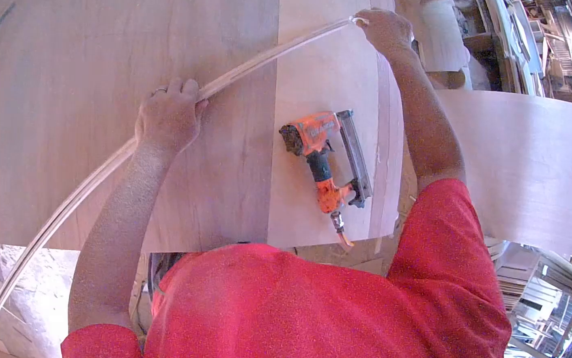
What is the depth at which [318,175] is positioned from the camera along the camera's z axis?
49.4 cm

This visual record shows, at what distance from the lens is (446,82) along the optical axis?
1825mm

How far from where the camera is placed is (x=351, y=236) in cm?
59.7

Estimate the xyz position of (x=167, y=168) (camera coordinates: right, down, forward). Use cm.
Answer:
(-17.2, -1.8, 33.6)

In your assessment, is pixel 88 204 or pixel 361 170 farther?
pixel 361 170

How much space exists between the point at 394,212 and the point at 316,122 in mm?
367

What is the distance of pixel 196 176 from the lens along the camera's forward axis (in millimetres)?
434

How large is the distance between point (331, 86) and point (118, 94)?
0.43m

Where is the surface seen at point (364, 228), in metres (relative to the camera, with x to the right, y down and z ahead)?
(0.200, 0.122, 0.600)

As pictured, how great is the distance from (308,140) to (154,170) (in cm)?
26.4

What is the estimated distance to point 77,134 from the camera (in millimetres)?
327

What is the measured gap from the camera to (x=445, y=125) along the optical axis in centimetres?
32.6

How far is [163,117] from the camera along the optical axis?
33.5 cm

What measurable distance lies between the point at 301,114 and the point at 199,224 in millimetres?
297

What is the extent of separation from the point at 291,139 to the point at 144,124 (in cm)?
25.4

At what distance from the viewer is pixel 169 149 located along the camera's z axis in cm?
33.7

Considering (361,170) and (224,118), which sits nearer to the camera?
(224,118)

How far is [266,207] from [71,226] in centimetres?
39.2

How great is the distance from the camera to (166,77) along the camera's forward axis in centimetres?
38.0

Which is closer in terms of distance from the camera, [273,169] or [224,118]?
[224,118]

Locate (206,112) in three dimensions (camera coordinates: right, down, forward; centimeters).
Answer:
(-14.2, -12.4, 42.9)
